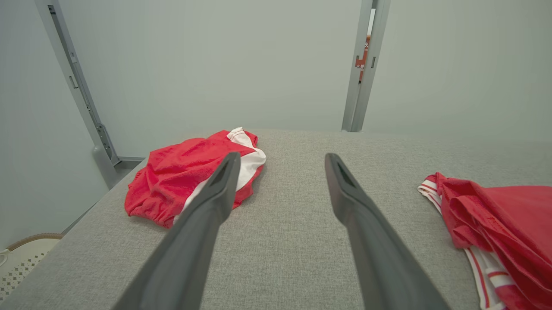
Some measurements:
Prompt: is the spot at column 369, row 249 nearer to camera compared to the spot at column 133, row 117
Response: yep

Prompt: Compute the depth of the spot at column 195, row 55 in camera coordinates.
Response: 69.6cm

Prompt: What distance is there between the spot at column 369, row 249 and the spot at column 186, row 191?
Response: 22.5cm

Prompt: What is the distance between the camera and the spot at column 186, row 191?
Response: 24.4cm

